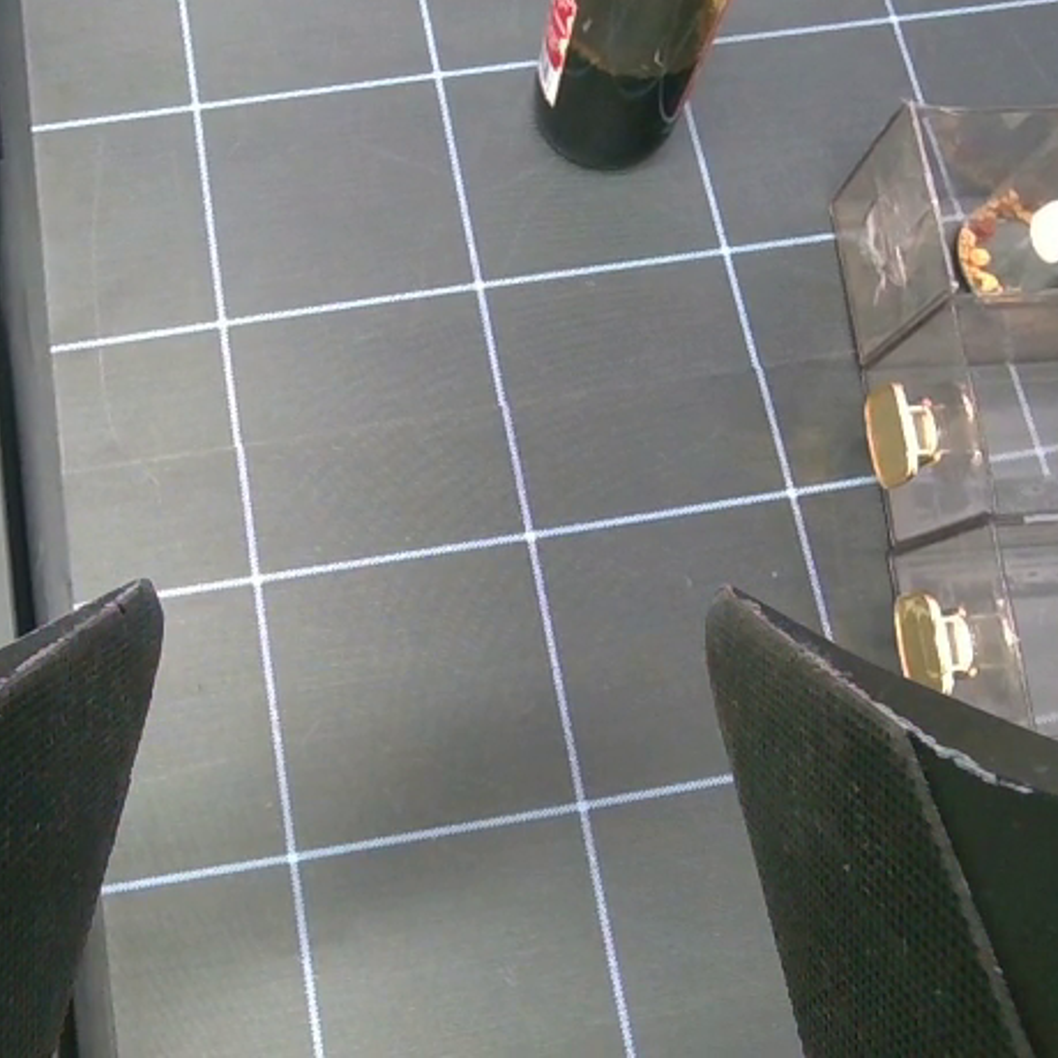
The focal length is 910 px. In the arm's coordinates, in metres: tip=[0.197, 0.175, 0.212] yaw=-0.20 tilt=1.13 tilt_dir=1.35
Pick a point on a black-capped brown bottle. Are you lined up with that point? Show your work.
Black-capped brown bottle: at (635, 14)
Going straight down, the gripper lands at: (409, 685)
Offset right in the picture ≈ 0.072 m
Offset up in the picture ≈ 0.221 m
Picture right, in the arm's axes = (cos(yaw), sin(yaw)) = (cos(-0.20), sin(-0.20)) = (0.980, -0.199)
Picture up, in the arm's axes = (-sin(yaw), cos(yaw)) = (0.199, 0.980)
Move = offset right * picture right + offset up * picture up = 0.072 * (0.980, -0.199) + 0.221 * (0.199, 0.980) = (0.115, 0.202) m
New position = tip + move = (0.197, 0.175) + (0.115, 0.202) = (0.312, 0.377) m
Length of the move = sqrt(0.115^2 + 0.202^2) = 0.232 m
Lined up (within 0.02 m)? 0.232 >= 0.02, so no
